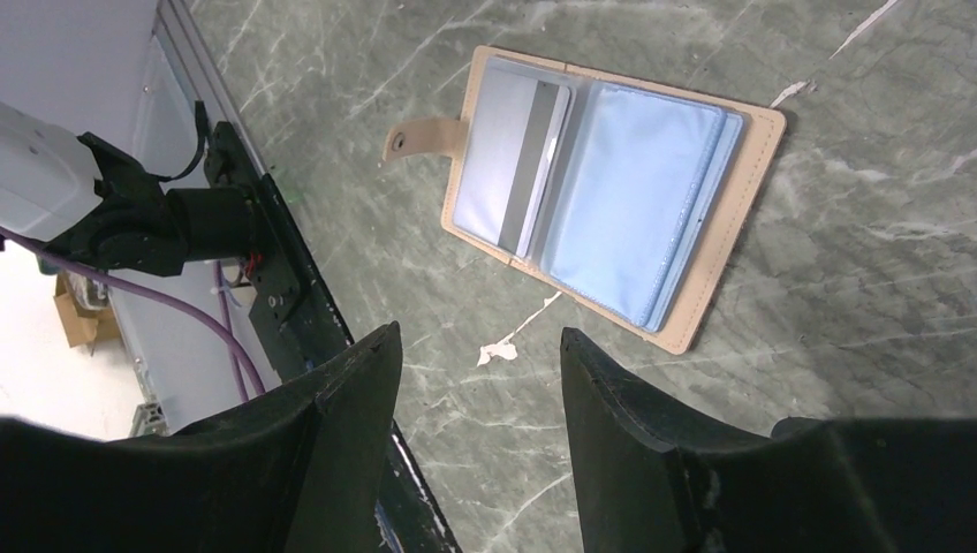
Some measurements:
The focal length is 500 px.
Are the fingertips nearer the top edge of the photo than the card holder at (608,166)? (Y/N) N
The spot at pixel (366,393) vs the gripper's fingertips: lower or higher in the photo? lower
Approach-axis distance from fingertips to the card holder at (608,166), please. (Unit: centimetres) 9.9 cm
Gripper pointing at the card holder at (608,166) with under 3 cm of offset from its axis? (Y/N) N
